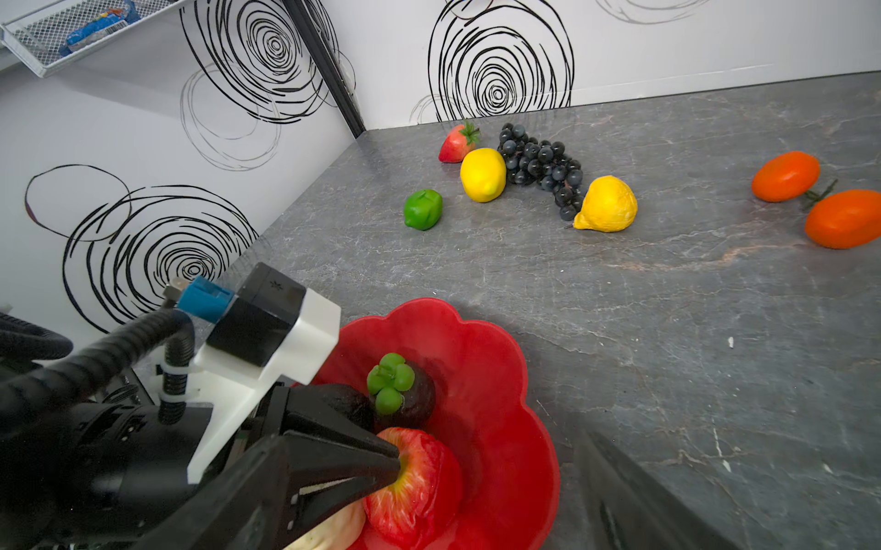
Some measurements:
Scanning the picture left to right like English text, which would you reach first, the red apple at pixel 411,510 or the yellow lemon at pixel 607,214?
The red apple
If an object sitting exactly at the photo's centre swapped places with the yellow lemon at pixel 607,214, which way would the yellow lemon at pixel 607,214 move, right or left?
Left
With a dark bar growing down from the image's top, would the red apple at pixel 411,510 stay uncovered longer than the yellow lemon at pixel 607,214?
Yes
